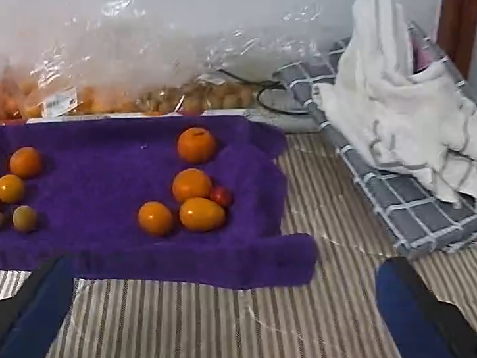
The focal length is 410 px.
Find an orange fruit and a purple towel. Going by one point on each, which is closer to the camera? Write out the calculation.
Orange fruit: at (189, 182), depth ≈ 39.9 cm
Purple towel: at (105, 167), depth ≈ 46.4 cm
Comparison: 39.9 < 46.4
Closer: orange fruit
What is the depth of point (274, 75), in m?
0.56
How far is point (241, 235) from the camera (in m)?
0.34
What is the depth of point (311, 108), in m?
0.46
